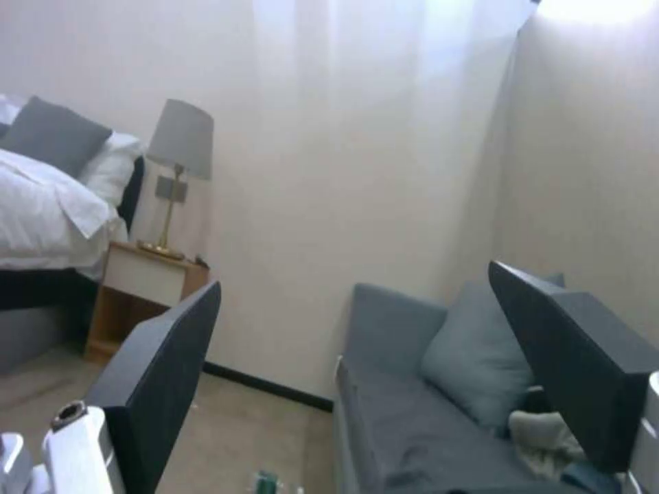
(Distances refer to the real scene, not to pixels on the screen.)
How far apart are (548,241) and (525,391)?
64.6 cm

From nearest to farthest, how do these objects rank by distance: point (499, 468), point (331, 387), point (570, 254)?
point (499, 468) < point (570, 254) < point (331, 387)

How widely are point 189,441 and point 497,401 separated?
107.7 centimetres

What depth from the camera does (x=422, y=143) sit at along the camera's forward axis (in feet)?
6.593

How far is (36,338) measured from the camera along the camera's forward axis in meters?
1.396

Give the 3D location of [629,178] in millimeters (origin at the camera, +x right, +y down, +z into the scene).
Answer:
(1014, -167, 1134)

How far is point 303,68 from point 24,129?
1389 millimetres

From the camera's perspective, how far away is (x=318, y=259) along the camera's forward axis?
1.967 meters

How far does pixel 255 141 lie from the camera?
1983mm

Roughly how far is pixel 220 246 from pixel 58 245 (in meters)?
0.778

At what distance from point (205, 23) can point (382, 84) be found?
1083 millimetres

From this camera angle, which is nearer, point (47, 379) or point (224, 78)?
point (47, 379)

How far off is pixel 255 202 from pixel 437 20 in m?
1.360

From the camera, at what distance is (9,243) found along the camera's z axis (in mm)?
1103

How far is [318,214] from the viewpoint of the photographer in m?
1.978

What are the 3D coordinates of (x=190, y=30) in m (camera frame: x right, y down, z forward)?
(-0.824, -0.947, 1.985)

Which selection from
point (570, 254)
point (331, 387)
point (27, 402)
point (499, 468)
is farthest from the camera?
point (331, 387)

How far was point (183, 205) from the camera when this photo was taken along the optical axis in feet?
6.412

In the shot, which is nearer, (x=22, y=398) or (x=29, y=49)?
(x=22, y=398)

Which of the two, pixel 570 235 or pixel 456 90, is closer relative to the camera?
pixel 570 235

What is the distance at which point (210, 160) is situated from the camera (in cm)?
177.8

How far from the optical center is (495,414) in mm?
1098

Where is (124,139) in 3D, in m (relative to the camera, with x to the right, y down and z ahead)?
(-1.114, -0.425, 1.823)
